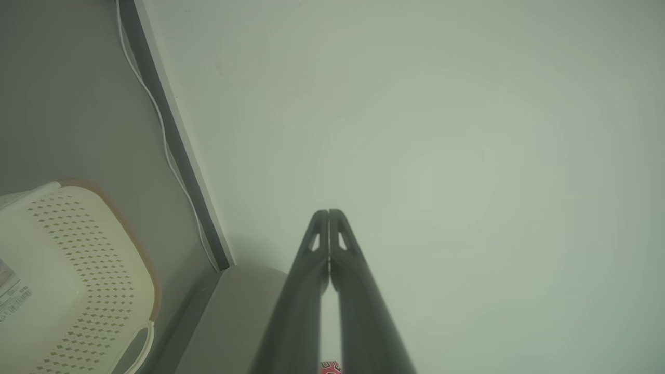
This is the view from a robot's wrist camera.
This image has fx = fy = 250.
Of the spot at pixel (x=452, y=217) and the spot at pixel (x=189, y=348), the more distant from the viewpoint is the spot at pixel (x=452, y=217).
The z-distance from the camera to the spot at pixel (x=260, y=128) is 72 centimeters.
Taking depth into account, the spot at pixel (x=500, y=54) and the spot at pixel (x=452, y=217) are 47 centimeters apart.
In camera coordinates, the spot at pixel (x=500, y=54) has a depth of 59 centimeters.
